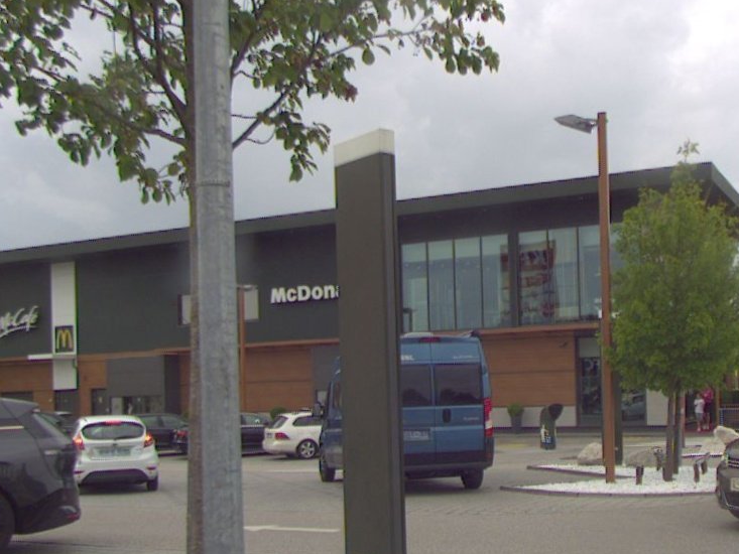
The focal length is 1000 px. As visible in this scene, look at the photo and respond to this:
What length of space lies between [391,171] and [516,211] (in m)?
34.3

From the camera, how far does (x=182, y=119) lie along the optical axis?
4494mm

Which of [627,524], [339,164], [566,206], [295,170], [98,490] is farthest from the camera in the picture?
[566,206]

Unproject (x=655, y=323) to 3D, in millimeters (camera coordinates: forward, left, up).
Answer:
(15208, -4398, -697)

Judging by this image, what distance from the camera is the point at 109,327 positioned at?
165 ft

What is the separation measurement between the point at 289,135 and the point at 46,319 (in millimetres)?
49579

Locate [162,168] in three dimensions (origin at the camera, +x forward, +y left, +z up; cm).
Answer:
(435, 87, 44)

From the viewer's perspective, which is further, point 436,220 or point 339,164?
point 436,220

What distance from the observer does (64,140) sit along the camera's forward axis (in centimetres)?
509

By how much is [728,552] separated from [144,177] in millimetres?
6441

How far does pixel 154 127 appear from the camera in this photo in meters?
4.63

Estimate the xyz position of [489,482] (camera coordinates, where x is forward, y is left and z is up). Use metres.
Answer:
(17.09, -2.09, -3.44)

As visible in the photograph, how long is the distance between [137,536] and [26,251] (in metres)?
42.0

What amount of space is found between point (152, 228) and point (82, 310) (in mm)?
7214

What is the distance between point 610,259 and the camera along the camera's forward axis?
16305 mm

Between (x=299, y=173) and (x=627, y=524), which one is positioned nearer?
(x=299, y=173)

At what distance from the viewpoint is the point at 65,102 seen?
4.37m

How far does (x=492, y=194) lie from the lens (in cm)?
3884

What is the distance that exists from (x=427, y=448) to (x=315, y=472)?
288 inches

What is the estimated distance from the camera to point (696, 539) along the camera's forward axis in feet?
31.8

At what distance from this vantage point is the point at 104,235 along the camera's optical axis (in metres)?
48.2

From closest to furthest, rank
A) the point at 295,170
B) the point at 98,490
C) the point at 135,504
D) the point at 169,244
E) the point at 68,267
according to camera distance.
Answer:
the point at 295,170, the point at 135,504, the point at 98,490, the point at 169,244, the point at 68,267

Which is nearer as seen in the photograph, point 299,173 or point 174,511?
point 299,173
